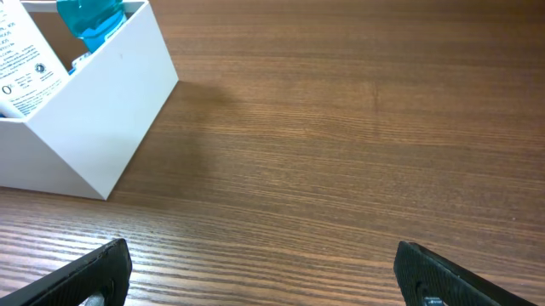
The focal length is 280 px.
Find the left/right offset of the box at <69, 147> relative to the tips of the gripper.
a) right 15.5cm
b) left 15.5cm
b)
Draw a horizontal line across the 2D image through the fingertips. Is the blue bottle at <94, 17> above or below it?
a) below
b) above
b)
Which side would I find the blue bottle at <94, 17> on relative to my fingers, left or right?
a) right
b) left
b)
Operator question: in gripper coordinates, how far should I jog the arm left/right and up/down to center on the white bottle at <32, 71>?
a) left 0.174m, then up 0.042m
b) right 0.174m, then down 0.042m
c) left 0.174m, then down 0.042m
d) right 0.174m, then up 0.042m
a)
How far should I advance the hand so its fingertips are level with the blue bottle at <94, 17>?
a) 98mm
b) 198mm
b)
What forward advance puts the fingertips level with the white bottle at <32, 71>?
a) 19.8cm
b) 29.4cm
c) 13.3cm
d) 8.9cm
c)
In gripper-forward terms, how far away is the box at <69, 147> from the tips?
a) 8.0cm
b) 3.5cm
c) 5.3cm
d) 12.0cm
d)
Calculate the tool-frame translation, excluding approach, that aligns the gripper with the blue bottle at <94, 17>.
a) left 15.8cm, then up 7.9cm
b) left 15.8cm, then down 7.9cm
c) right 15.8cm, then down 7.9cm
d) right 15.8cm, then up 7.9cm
a)
